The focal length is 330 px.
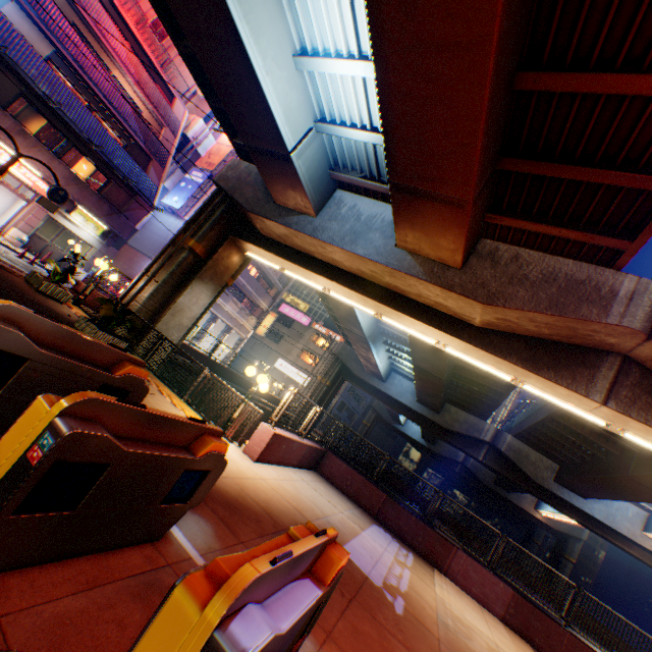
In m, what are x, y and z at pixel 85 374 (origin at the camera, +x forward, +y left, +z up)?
(3.88, 2.87, -0.58)

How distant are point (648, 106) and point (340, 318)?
16750 millimetres

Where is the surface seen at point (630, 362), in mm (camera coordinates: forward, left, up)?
(8523, -7951, -946)

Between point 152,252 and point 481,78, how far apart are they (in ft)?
93.0

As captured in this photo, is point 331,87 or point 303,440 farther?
point 303,440

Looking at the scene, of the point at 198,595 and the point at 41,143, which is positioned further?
the point at 41,143

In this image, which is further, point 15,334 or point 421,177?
point 421,177

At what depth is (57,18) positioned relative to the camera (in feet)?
59.2

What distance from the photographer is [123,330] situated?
39.6 ft

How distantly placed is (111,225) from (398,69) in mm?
22827

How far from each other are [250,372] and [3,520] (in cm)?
691

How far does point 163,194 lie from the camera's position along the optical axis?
30812mm

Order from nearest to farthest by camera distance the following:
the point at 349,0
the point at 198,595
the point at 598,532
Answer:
the point at 198,595 < the point at 349,0 < the point at 598,532

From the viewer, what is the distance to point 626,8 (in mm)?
4836

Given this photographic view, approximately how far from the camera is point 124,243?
29.1m

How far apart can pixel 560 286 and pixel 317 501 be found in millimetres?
8651

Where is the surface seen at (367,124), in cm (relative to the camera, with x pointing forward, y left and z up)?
(902, -114, 557)

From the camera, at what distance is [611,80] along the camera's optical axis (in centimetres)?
530

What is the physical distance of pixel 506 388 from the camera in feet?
64.5

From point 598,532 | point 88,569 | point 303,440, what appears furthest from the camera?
point 598,532

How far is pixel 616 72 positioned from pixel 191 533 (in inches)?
369

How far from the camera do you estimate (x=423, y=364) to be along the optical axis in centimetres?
1923

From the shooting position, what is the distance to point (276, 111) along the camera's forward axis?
8648 millimetres
